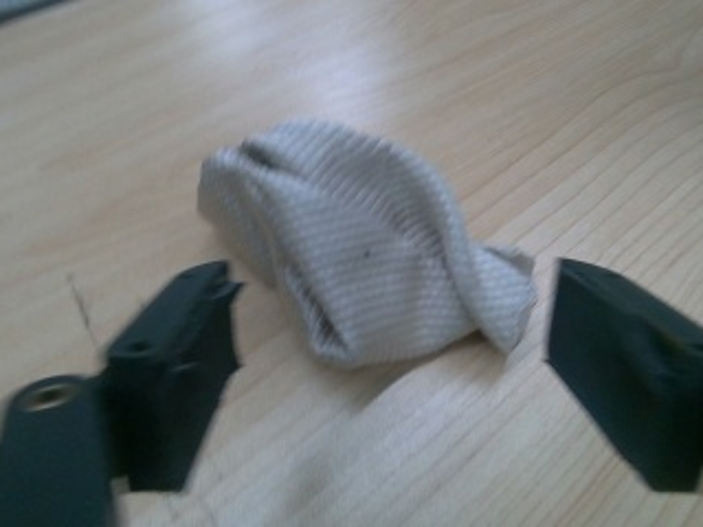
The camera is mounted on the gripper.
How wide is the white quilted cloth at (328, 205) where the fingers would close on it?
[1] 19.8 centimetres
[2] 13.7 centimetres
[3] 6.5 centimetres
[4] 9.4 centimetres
[3] 6.5 centimetres
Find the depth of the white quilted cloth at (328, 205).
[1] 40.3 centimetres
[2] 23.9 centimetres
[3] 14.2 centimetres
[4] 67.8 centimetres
[3] 14.2 centimetres
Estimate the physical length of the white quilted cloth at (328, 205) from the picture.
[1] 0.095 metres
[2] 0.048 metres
[1] 0.095 metres
